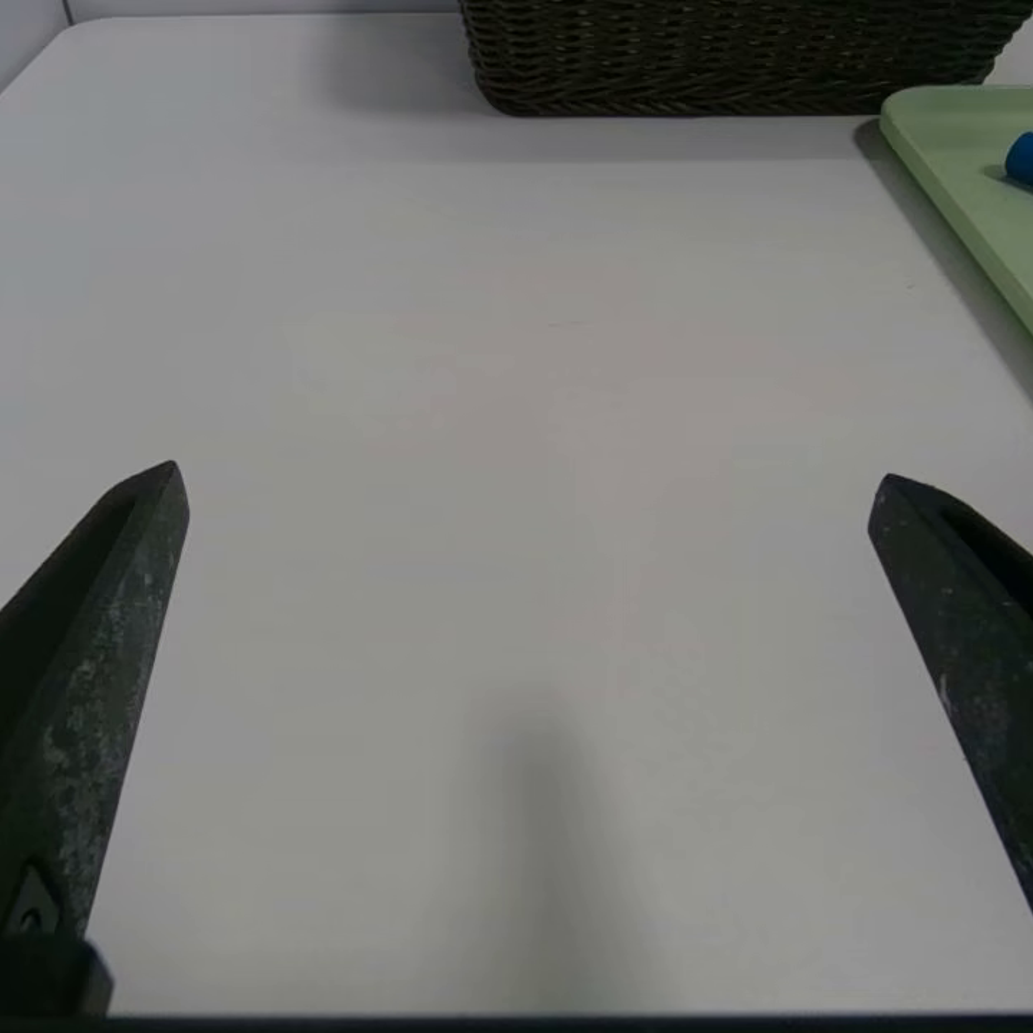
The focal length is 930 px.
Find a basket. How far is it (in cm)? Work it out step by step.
Location: (567, 55)
Endpoints: (471, 58), (994, 58)
Apparent span = 994 - 471 = 523 px
True span ≈ 23.5 cm
Depth = focal length × true span / apparent span = 930 × 23.5 / 523 = 41.8 cm
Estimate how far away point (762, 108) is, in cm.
42.8
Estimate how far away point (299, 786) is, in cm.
19.0
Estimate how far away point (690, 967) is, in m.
0.16
